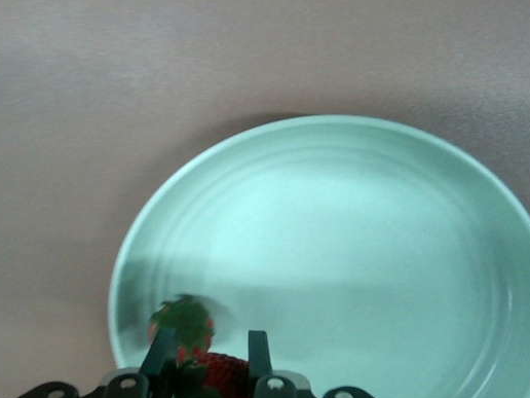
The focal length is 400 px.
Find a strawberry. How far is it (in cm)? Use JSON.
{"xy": [186, 315], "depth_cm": 19.3}
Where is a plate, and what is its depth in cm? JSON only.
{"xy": [352, 238], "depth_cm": 19.0}
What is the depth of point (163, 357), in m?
0.137
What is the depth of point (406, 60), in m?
0.171
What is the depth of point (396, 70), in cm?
17.2
